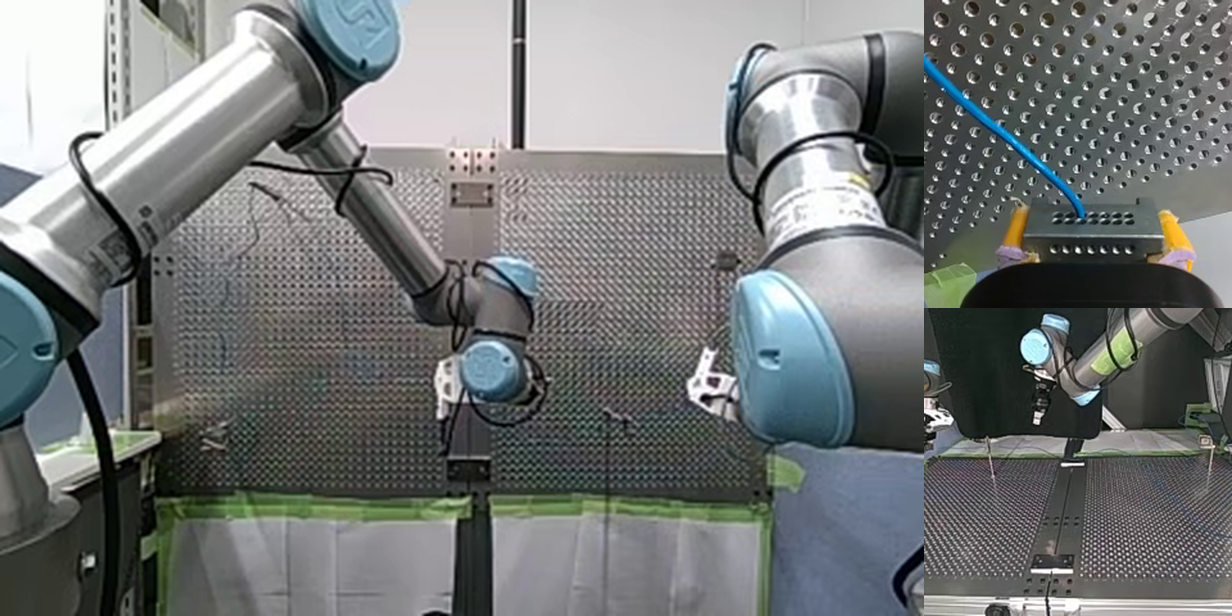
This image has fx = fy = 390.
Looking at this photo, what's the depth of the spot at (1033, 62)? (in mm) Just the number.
260
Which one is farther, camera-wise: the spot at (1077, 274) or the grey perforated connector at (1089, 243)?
grey perforated connector at (1089, 243)
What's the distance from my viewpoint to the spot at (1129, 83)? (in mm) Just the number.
273
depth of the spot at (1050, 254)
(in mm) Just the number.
116
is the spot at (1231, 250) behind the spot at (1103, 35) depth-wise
yep
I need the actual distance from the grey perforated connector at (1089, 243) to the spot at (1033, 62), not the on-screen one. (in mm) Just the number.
174
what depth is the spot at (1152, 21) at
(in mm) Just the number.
243
